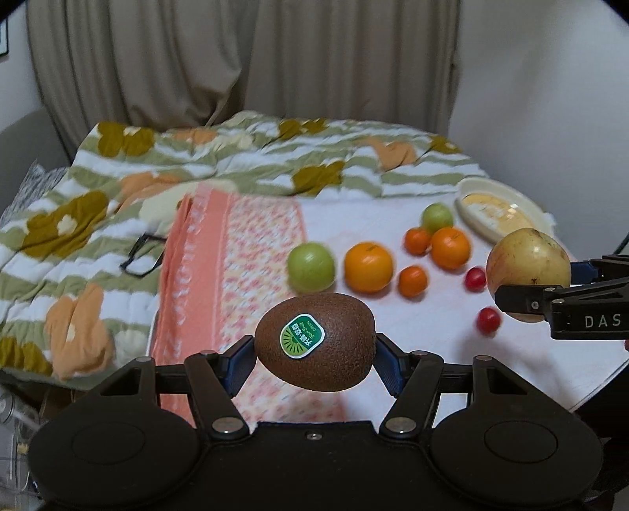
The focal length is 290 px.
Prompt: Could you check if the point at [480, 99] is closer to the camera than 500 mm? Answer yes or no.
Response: No.

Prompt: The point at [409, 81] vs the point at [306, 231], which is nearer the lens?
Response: The point at [306, 231].

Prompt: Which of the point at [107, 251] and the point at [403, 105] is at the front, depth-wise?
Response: The point at [107, 251].

